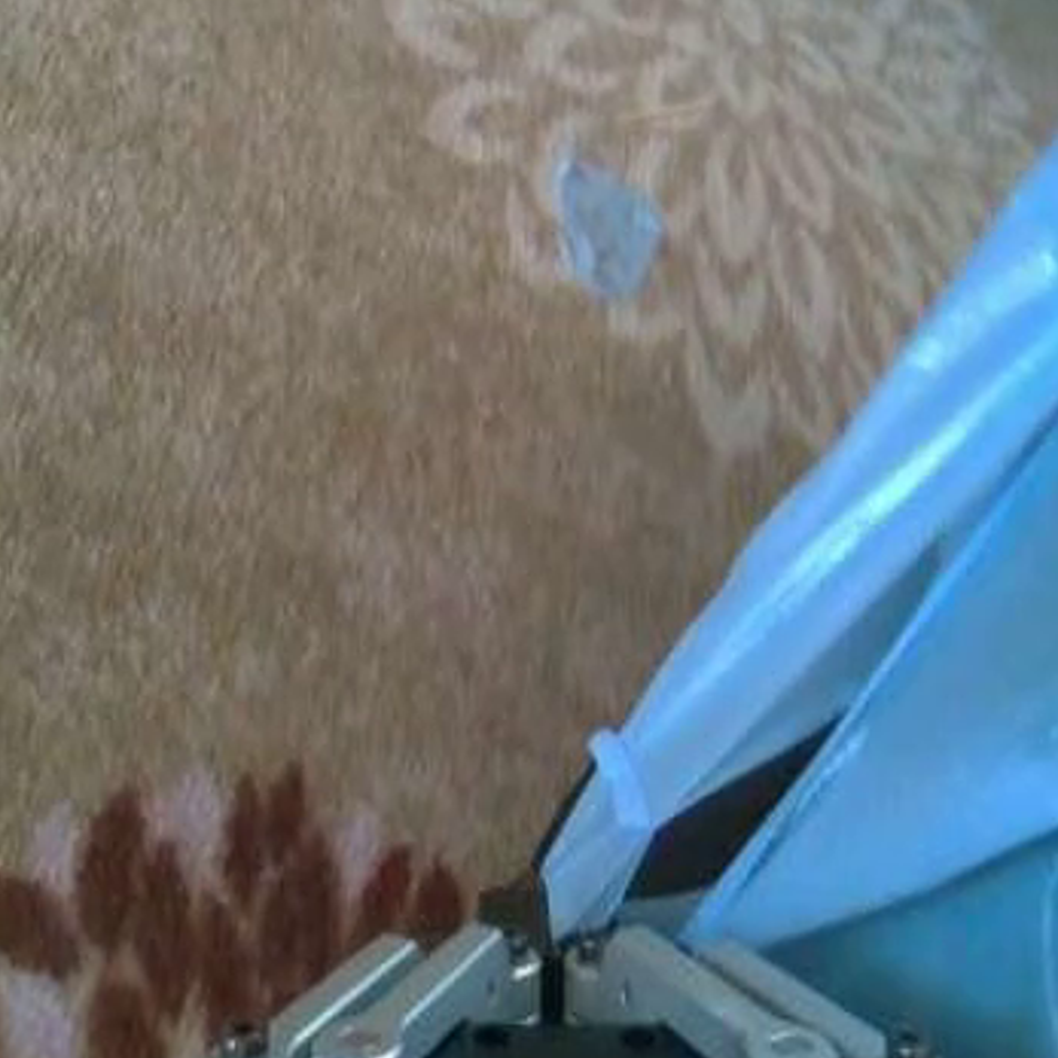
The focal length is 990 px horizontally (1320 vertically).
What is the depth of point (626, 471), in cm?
39.4
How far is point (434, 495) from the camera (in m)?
0.35
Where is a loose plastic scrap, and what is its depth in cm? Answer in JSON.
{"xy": [605, 221], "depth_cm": 44.0}
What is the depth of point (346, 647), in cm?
32.2
